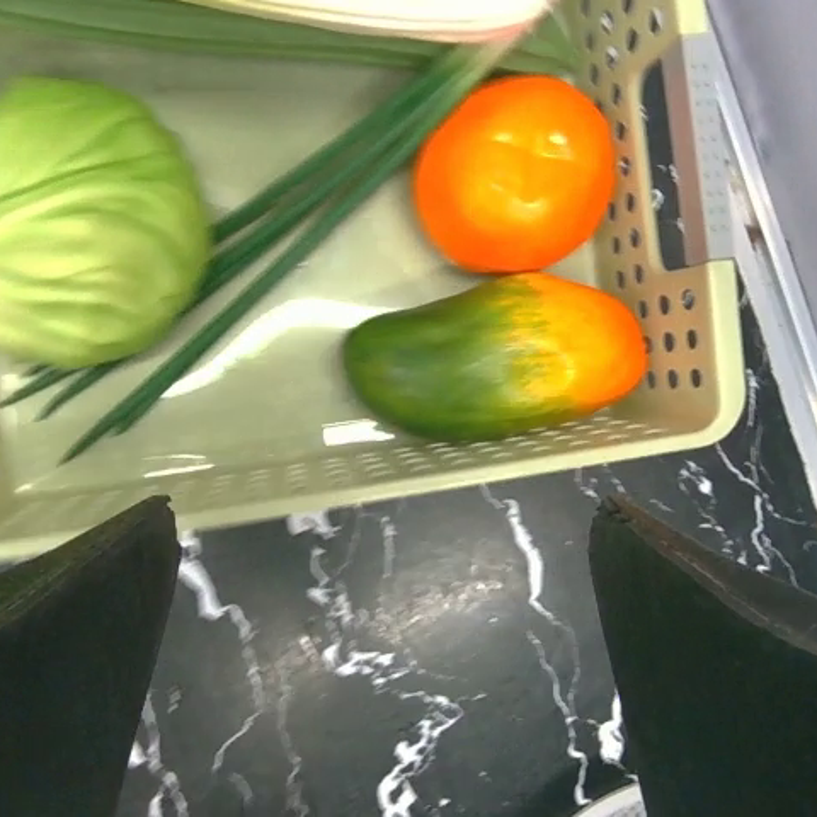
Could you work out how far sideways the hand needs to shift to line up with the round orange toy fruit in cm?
right by 5.2
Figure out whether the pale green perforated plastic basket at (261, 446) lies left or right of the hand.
left
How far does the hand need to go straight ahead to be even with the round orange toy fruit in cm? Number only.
17.0
